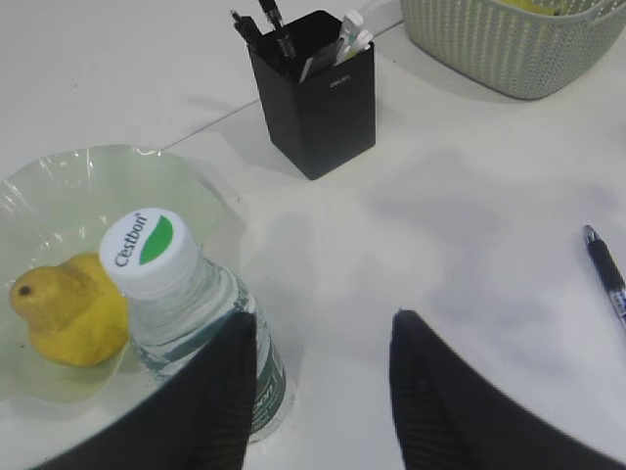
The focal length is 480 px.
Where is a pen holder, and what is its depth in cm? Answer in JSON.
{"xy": [320, 117], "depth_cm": 38.2}
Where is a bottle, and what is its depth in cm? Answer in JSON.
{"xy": [181, 294], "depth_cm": 18.5}
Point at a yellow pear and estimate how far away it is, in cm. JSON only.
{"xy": [72, 307], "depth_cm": 29.7}
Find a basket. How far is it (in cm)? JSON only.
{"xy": [524, 54], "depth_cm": 41.4}
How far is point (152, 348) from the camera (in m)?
0.199
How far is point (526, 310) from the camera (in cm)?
33.0
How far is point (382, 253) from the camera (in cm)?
37.3
